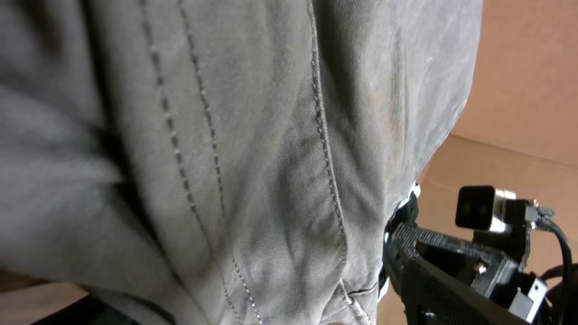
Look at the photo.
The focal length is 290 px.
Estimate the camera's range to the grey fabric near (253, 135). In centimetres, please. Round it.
The grey fabric near (253, 135) sits 8 cm from the camera.

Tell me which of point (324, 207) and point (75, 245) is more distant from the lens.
Measured from the camera, the farther of point (324, 207) and point (75, 245) is point (324, 207).

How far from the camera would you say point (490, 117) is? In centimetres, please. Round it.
The distance from the camera to point (490, 117) comes out to 76 cm.

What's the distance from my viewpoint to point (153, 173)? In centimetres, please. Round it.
Point (153, 173) appears at a camera distance of 7 cm.

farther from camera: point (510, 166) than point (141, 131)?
Yes.

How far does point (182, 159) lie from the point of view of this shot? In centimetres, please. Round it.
The camera is separated from point (182, 159) by 7 cm.

